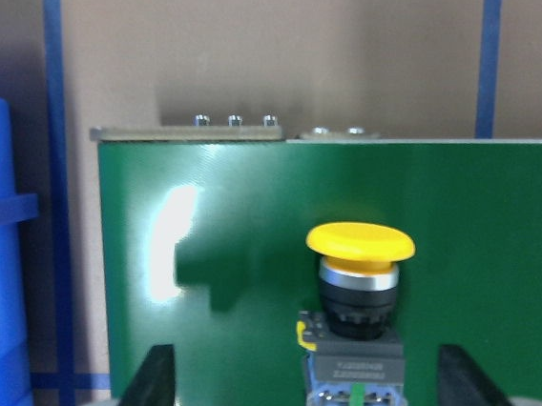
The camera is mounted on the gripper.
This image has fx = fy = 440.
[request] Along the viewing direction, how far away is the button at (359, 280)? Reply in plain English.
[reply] Approximately 17 cm.
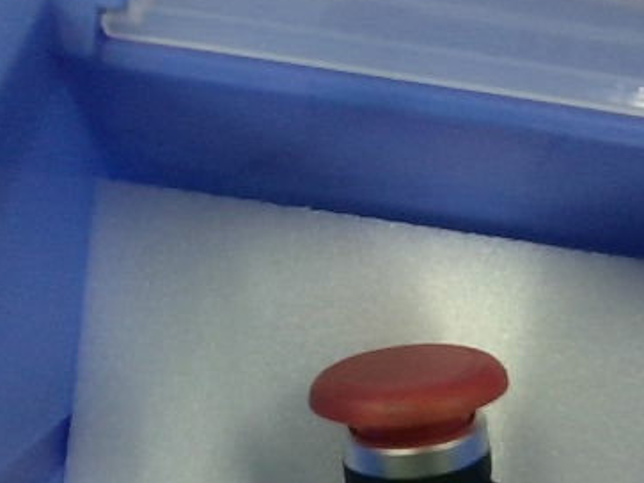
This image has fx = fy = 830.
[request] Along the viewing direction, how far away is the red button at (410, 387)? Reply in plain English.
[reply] Approximately 15 cm.
